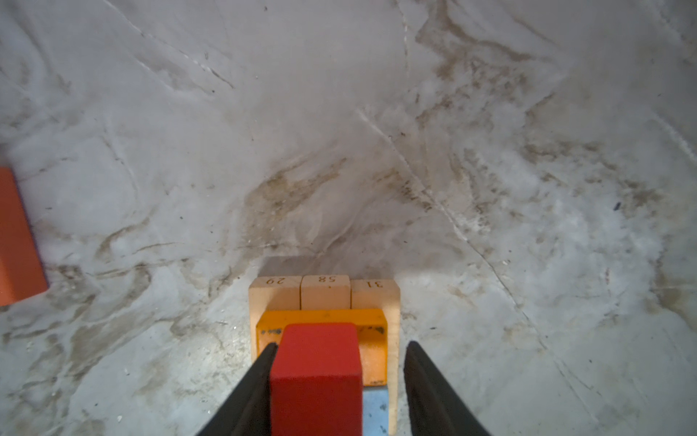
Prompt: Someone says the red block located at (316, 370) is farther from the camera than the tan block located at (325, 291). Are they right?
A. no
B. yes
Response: A

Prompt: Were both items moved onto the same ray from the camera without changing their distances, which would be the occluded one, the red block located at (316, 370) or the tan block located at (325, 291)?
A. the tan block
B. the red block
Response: A

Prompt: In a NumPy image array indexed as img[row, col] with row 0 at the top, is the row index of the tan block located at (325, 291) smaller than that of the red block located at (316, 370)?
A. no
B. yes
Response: B

